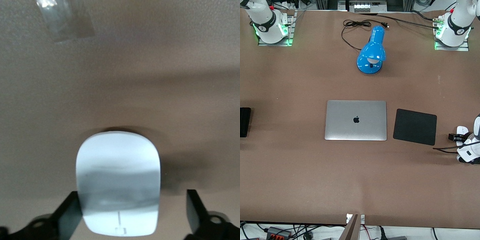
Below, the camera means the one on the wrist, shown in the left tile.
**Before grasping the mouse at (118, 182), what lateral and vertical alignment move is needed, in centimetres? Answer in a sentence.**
Slide 0.9 cm left and 2.2 cm up.

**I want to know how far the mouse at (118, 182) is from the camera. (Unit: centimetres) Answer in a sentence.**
It's about 13.5 cm away.

